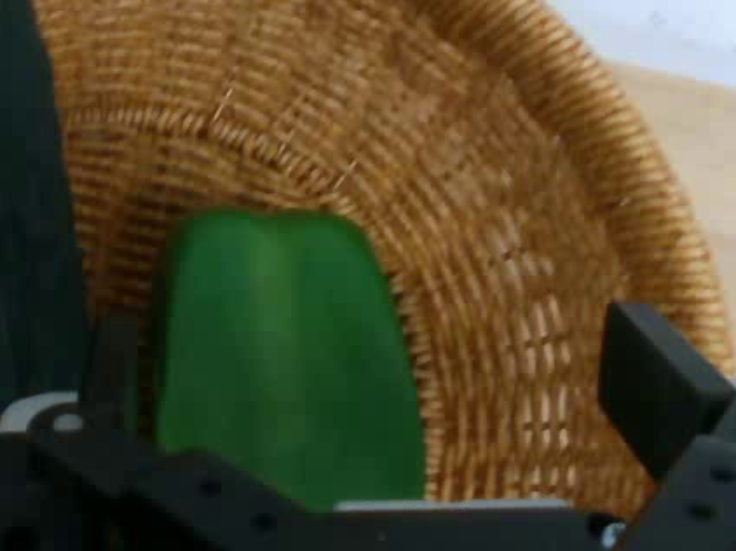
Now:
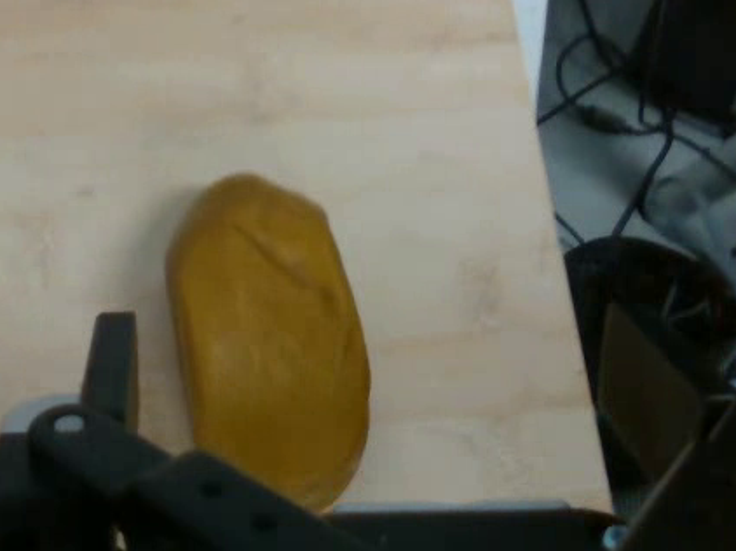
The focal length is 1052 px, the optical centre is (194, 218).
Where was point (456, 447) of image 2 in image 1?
out of view
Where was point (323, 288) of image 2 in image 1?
out of view
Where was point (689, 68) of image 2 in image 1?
out of view
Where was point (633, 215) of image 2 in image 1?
out of view
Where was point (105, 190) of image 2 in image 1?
out of view
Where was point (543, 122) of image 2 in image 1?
out of view
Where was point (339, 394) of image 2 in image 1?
out of view
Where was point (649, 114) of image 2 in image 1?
out of view
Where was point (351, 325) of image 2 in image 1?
out of view
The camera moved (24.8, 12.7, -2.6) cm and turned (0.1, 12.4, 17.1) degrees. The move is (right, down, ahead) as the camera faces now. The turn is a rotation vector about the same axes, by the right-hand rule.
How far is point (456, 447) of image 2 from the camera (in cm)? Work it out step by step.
In image 1: out of view, so can't triangulate
Depth by eye ≈ 31.2 cm
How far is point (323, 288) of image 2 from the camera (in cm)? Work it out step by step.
In image 1: out of view, so can't triangulate
Depth by eye ≈ 27.4 cm
